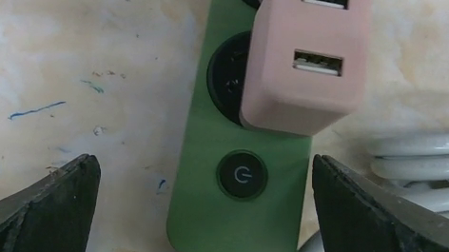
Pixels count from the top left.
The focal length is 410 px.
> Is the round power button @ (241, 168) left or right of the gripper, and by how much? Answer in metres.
0.012 metres right.
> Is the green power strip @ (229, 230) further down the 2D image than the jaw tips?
Yes.
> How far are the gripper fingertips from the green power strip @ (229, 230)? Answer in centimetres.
~2.4 centimetres.
